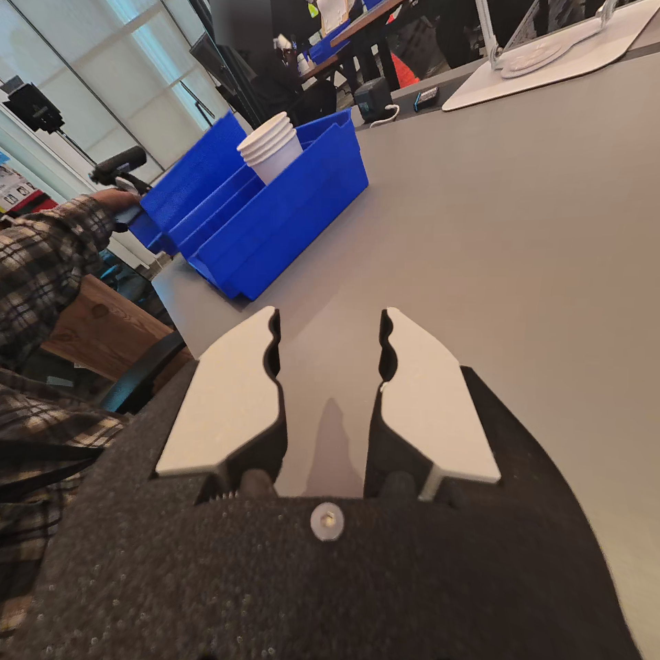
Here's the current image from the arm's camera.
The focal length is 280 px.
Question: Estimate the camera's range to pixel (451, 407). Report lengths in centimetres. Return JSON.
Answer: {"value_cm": 7.7}

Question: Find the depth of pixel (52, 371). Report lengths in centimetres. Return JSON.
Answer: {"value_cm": 234.9}

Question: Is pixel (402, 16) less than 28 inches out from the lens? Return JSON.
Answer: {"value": false}

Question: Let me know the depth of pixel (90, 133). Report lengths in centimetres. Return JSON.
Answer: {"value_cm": 371.7}

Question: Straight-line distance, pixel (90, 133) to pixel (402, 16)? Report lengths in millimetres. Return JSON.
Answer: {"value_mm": 4307}

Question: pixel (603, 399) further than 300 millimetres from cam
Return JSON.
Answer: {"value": false}

